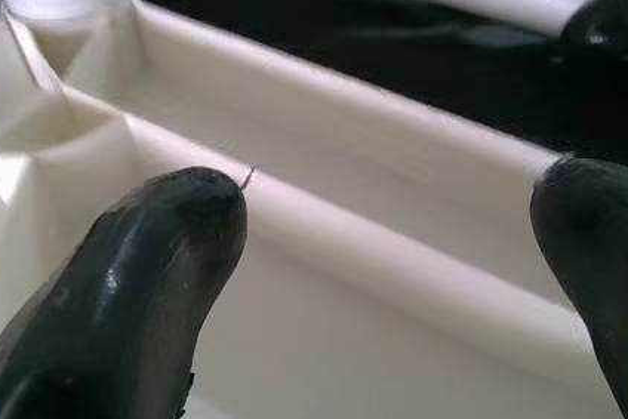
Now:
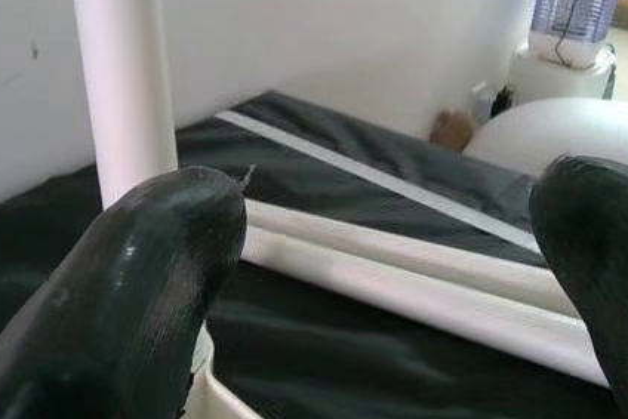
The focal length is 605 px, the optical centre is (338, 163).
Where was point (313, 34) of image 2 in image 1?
out of view
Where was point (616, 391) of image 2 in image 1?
on the gripper
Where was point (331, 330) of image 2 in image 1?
out of view
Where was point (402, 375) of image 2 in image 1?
[369, 5]
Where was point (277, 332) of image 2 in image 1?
out of view
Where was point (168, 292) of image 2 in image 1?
on the gripper
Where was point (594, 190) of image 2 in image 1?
on the gripper
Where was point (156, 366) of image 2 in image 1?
on the gripper
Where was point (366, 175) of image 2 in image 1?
out of view
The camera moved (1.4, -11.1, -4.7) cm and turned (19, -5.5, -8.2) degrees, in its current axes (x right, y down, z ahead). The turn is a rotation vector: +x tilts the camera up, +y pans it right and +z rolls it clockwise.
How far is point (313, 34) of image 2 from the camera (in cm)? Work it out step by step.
Same point in image 1: out of view, so can't triangulate
Estimated depth ≈ 82.8 cm
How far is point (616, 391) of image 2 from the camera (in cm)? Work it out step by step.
Same point in image 1: it moves with the camera, so can't triangulate
Estimated depth ≈ 7.8 cm
